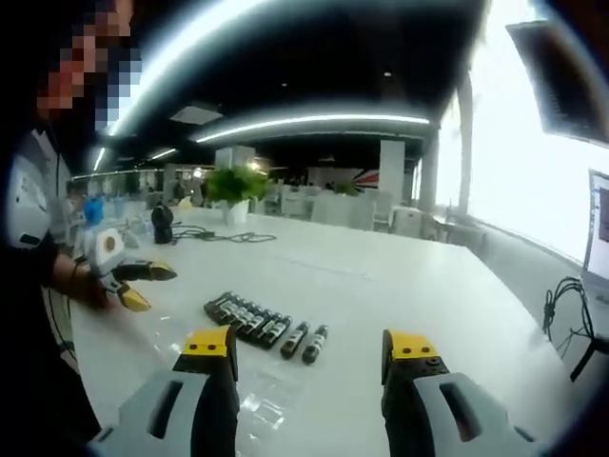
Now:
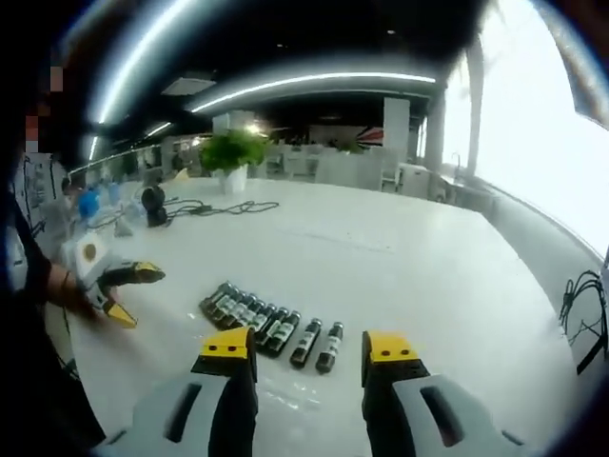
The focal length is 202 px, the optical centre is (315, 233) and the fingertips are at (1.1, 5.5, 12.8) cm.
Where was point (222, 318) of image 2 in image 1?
[224, 317]
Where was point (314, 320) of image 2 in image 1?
[303, 323]
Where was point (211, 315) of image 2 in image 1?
[215, 314]
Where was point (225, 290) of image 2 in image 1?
[227, 297]
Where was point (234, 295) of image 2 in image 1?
[236, 301]
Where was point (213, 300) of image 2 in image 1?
[217, 303]
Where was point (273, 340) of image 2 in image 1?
[268, 334]
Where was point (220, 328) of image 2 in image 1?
[221, 326]
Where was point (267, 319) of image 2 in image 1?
[264, 319]
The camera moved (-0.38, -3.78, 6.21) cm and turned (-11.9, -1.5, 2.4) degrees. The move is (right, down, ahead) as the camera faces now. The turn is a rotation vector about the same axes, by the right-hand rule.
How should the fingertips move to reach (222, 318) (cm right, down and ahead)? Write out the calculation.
Match in image 1: (224, 317)
Lens distortion: noticeable, but triangulation still works here
With the camera's turn undone = (224, 317) rotated by (11.9, 1.5, -2.4) degrees = (238, 274)
Disparity in y = 274 - 318 = -44 px
Pixels from centre = 274 - 233 = 41 px
Depth = (focal length * move down - pixels from centre * move ahead) / disparity = (202 * (-3.78) - 41 * 6.21) / (-44) = (-763.56 - 254.61) / (-44) = -1018.17 / (-44) = 23.1 cm
Right of the camera ≈ -12.3 cm
Down from the camera ≈ 11.3 cm
From the fingertips = (right, down, depth) - fingertips = (-12.3, 11.3, 23.1) - (1.1, 5.5, 12.8) = (-13.4, 5.8, 10.3) cm
Between the fingers? no
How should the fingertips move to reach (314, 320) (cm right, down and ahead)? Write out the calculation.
Match in image 1: (303, 323)
Lens distortion: small
With the camera's turn undone = (303, 323) rotated by (11.9, 1.5, -2.4) degrees = (312, 277)
Disparity in y = 277 - 320 = -43 px
Pixels from centre = 277 - 233 = 44 px
Depth = (focal length * move down - pixels from centre * move ahead) / disparity = (202 * (-3.78) - 44 * 6.21) / (-43) = (-763.56 - 273.24) / (-43) = -1036.8 / (-43) = 24.1 cm
Right of the camera ≈ -0.1 cm
Down from the camera ≈ 11.1 cm
From the fingertips = (right, down, depth) - fingertips = (-0.1, 11.1, 24.1) - (1.1, 5.5, 12.8) = (-1.2, 5.6, 11.3) cm
Between the fingers? no
